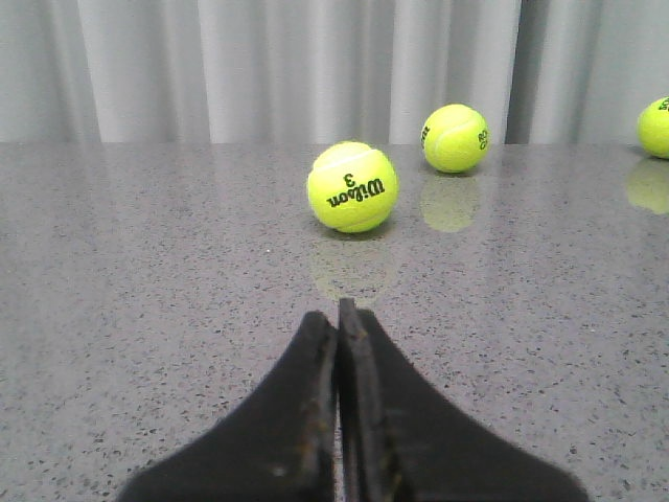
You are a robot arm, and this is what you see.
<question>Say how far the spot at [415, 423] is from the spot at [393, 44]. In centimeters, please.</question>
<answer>58.4</answer>
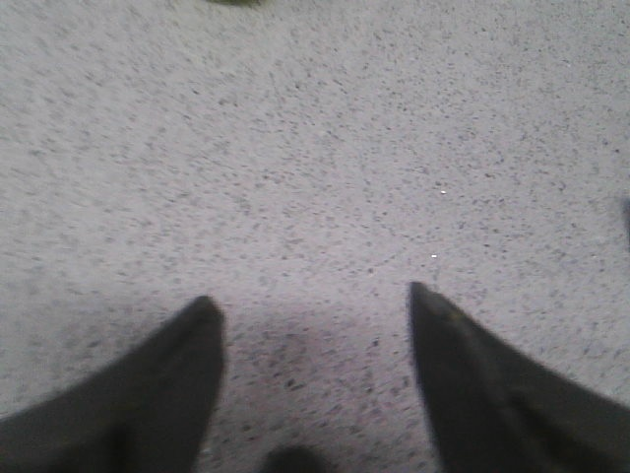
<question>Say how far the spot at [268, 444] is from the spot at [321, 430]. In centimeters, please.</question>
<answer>2.1</answer>
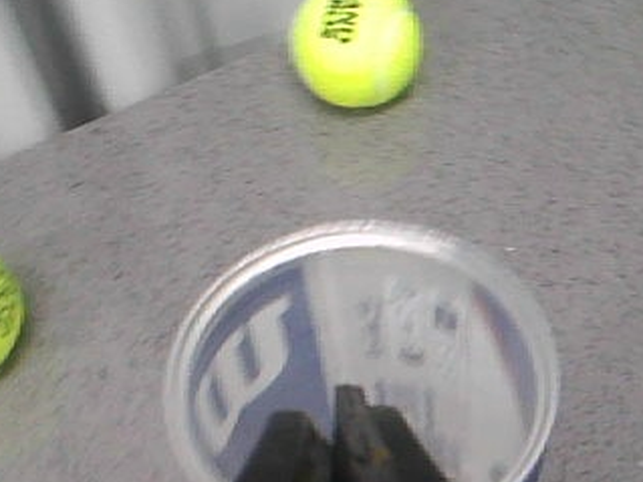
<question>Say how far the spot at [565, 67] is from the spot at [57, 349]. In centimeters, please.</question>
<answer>30.5</answer>
